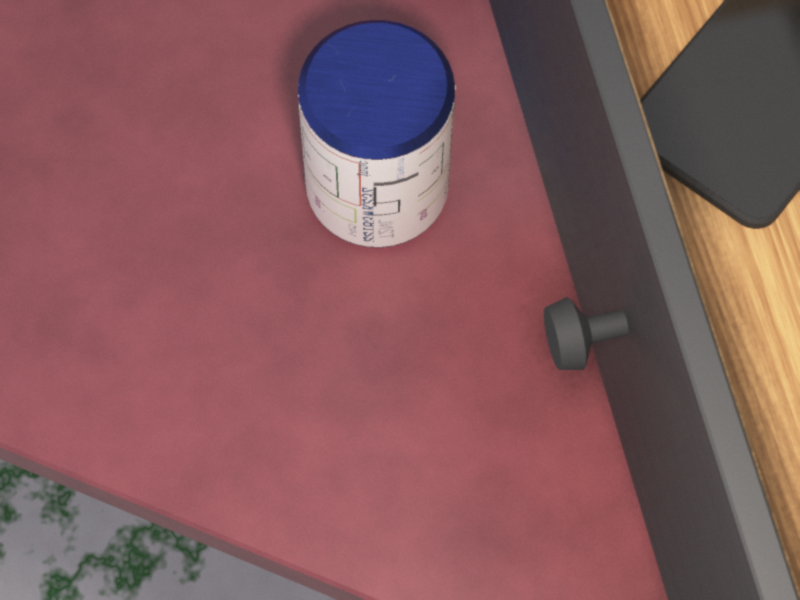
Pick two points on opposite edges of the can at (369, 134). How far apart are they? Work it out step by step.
Real span ≈ 7.1 cm
Endpoints: (301, 134), (451, 134)
Span in the image = 451 - 301 = 150 px
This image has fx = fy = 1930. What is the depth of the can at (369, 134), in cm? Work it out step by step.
Depth = focal length · real span / span in the image = 1930 · 7.1 / 150 = 91.4 cm
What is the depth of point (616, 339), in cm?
74.5
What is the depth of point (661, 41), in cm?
85.0
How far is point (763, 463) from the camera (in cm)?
77.7
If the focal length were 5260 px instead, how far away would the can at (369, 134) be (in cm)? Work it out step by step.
Depth = focal length · real span / span in the image = 5260 · 7.1 / 150 = 249.0 cm
